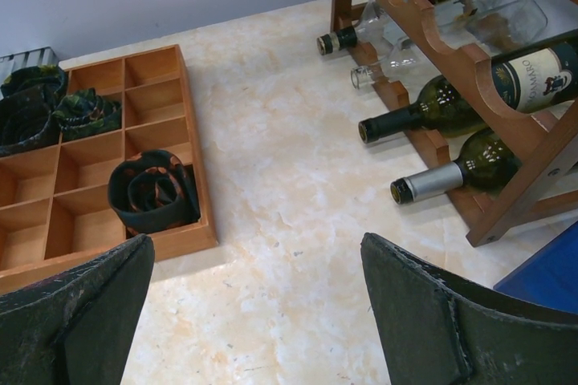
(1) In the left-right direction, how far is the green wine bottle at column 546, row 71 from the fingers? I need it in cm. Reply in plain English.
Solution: For the fingers to line up with the green wine bottle at column 546, row 71, the hand should shift 31.8 cm right.
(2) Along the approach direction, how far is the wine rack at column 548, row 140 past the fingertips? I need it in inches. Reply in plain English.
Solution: Projected onto the approach axis, the distance from the fingertips to the wine rack at column 548, row 140 comes to 4.1 in.
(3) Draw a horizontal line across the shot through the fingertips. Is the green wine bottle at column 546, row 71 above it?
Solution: Yes.
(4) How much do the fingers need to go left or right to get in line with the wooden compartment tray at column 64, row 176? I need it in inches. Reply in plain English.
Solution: The sideways correction needed to align the end effector with the wooden compartment tray at column 64, row 176 is 9.8 in left.
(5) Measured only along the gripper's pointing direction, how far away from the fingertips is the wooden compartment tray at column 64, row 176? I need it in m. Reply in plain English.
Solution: Along the tool axis, the wooden compartment tray at column 64, row 176 sits beyond the tool tip by 0.218 m.
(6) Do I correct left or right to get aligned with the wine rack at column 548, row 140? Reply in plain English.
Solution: Aligning the TCP with the wine rack at column 548, row 140 requires a shift to the right.
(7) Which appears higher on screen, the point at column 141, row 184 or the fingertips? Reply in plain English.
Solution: In the picture, the point at column 141, row 184 appears higher than the fingertips.
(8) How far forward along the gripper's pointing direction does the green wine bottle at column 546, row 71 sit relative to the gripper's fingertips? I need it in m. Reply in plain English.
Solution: In the gripper's forward direction, the gap from the tips to the green wine bottle at column 546, row 71 measures 0.272 m.
